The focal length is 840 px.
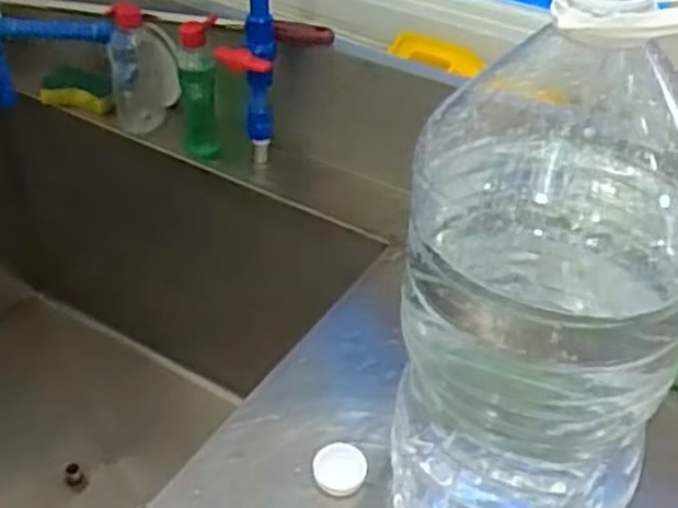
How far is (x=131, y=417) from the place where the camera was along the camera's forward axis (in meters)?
1.190

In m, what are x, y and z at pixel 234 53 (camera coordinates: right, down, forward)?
(-0.109, -0.210, 0.867)

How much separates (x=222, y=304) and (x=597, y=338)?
1031mm

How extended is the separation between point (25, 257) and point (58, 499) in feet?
1.264

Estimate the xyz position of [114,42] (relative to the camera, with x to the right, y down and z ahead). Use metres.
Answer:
(-0.262, -0.247, 0.960)

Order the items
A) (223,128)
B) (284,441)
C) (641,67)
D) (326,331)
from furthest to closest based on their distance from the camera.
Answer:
(223,128) → (326,331) → (284,441) → (641,67)

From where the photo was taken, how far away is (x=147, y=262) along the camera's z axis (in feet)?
4.566

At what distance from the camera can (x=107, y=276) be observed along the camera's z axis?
136.8 centimetres

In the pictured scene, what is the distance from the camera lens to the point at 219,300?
145.5cm

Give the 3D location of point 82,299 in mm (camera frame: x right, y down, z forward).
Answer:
(-418, 74, 1352)

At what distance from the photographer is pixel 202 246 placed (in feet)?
4.639

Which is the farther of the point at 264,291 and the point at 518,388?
the point at 264,291

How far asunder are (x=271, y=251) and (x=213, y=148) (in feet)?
1.464

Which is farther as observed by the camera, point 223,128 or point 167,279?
point 167,279

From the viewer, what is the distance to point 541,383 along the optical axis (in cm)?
51.9

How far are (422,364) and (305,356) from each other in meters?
0.243

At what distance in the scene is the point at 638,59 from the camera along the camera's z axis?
1.372 feet

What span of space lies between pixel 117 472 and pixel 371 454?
1.759 feet

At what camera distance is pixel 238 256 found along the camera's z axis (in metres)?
1.424

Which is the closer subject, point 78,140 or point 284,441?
point 284,441

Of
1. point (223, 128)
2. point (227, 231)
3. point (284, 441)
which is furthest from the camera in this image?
point (227, 231)

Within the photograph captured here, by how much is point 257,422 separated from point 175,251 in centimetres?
76.1

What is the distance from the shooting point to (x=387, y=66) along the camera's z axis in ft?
2.753
